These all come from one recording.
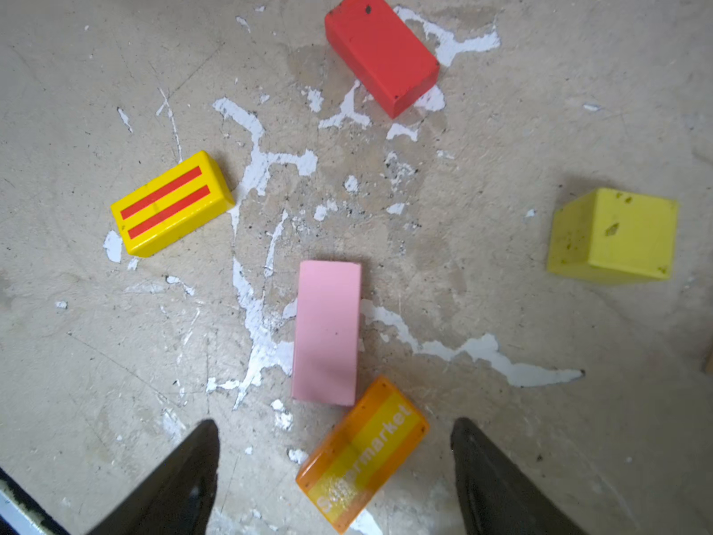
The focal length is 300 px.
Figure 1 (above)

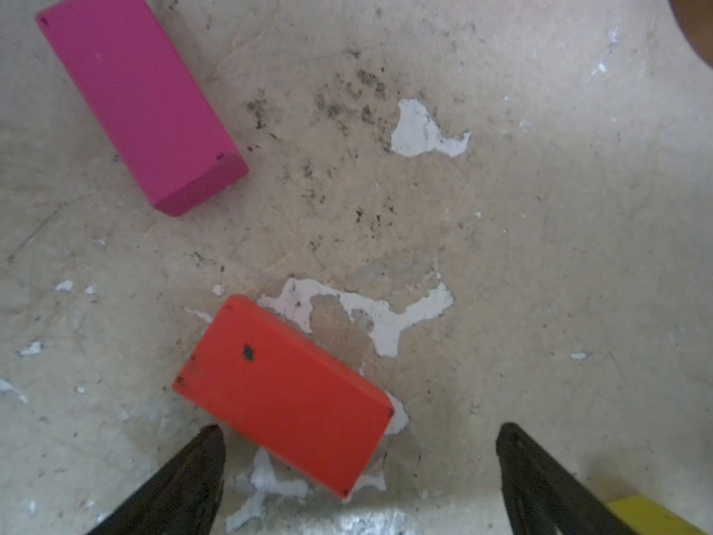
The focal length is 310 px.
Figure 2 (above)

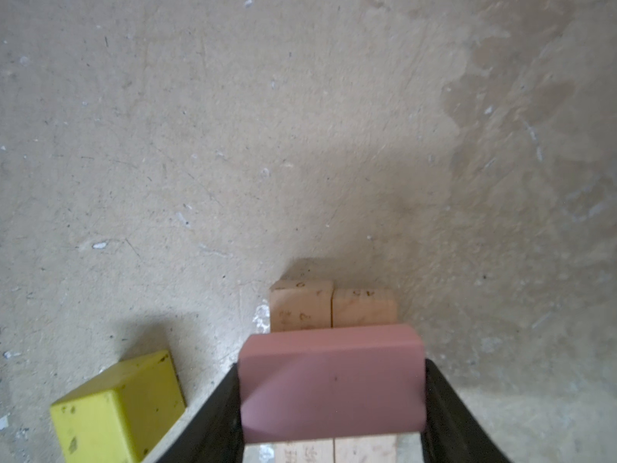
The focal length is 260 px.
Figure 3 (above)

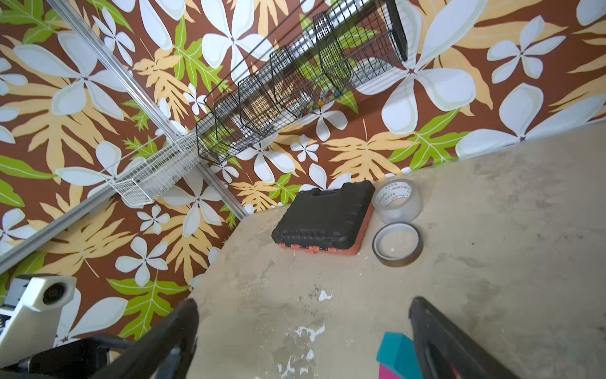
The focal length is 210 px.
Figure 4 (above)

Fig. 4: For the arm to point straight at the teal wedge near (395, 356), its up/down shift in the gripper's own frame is 14.4 centimetres down.
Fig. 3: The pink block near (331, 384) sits 7.8 centimetres from the camera.
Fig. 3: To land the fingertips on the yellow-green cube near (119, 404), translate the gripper 7.6 centimetres to the left, 0.9 centimetres down and 0.2 centimetres back.
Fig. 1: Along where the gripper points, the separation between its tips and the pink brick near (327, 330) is 5.0 centimetres.
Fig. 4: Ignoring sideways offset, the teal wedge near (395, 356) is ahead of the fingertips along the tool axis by 5.5 centimetres.
